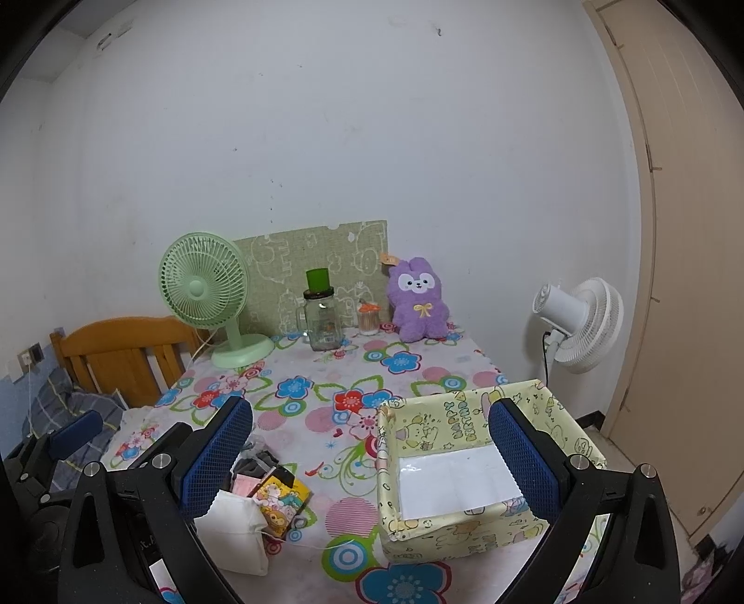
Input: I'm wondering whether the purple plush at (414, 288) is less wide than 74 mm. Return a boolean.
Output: False
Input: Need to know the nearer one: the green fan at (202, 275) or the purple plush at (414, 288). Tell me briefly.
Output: Closer: the green fan
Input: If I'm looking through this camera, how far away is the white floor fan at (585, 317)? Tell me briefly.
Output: 627 mm, roughly.
